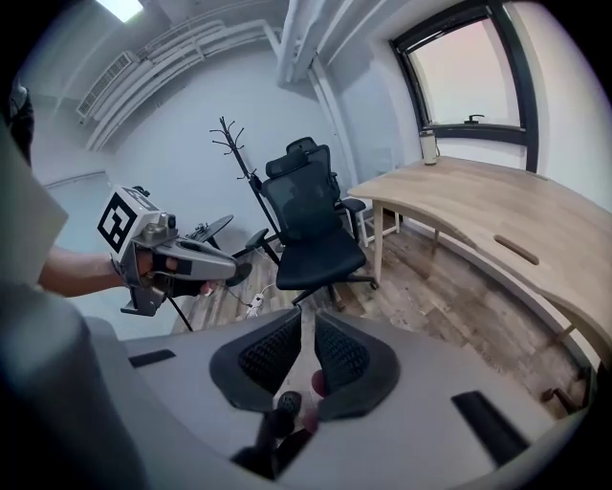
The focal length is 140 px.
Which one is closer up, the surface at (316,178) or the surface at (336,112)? The surface at (316,178)
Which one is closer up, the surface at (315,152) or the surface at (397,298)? The surface at (397,298)
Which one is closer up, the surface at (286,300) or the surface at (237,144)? The surface at (286,300)
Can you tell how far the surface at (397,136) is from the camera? Roughly 0.93 metres
